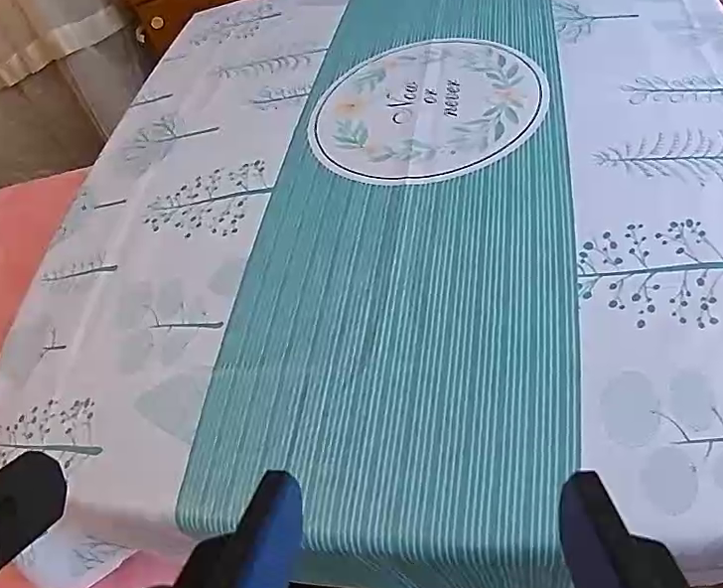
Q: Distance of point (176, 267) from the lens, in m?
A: It's 0.458 m away.
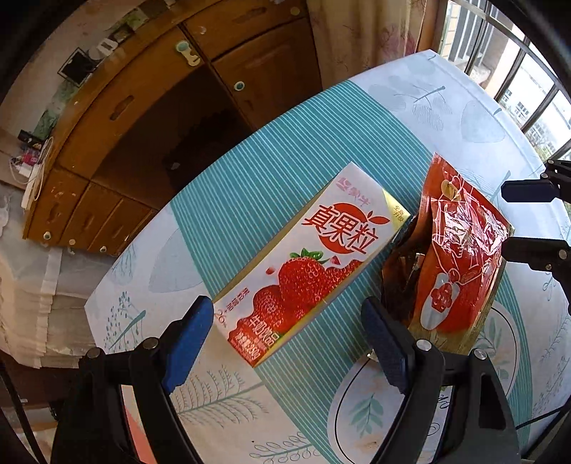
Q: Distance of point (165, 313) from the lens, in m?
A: It's 0.185 m away.
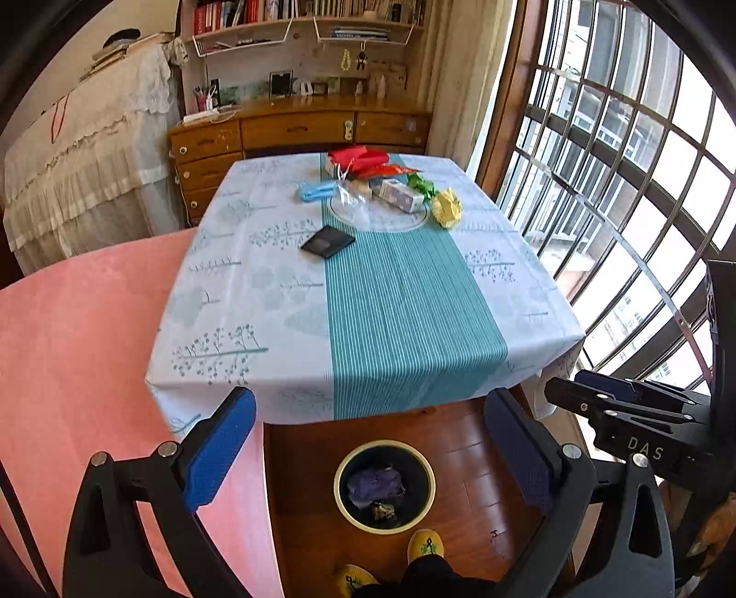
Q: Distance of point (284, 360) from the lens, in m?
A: It's 0.310 m away.
